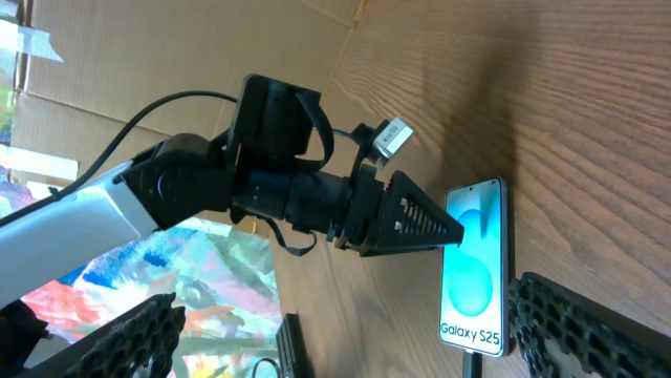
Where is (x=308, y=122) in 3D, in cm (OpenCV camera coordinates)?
(-2.0, -5.6, 29.7)

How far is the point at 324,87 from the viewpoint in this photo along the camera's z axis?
0.834 m

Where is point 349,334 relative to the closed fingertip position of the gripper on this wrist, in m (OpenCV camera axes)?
(0.024, 0.164, 0.363)

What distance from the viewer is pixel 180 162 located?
261 mm

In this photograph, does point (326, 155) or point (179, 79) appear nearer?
point (326, 155)

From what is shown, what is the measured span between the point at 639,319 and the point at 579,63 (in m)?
0.190

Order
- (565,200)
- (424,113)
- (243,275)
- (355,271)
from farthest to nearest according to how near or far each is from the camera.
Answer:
1. (243,275)
2. (355,271)
3. (424,113)
4. (565,200)

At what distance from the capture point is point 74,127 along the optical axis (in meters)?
0.746

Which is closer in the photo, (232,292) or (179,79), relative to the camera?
(179,79)

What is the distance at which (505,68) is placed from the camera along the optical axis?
33.5 centimetres

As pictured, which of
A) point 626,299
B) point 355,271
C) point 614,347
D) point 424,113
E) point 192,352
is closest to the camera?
point 614,347

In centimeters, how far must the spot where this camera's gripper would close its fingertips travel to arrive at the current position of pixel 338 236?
20.4

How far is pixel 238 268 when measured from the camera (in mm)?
1012

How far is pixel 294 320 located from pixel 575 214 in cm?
50.3

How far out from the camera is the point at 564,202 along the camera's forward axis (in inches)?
9.81

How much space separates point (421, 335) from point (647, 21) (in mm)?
310

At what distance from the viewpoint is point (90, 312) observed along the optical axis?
0.961m

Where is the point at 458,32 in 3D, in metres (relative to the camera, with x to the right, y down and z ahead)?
(0.157, -0.192, 0.420)

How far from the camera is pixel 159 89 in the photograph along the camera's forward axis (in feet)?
2.473

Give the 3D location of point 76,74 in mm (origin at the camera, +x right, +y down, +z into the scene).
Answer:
(-537, -236, 705)

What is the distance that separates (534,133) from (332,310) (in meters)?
0.369

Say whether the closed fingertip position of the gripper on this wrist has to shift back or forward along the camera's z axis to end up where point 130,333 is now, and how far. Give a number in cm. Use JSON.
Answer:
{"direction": "back", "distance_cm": 1.8}

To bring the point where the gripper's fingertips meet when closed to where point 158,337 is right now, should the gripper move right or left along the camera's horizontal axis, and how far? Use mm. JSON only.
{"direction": "left", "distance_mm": 46}

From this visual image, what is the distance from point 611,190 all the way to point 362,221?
171mm

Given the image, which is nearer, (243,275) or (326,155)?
(326,155)

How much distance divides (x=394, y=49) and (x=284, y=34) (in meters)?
0.313

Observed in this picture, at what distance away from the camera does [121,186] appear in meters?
0.254
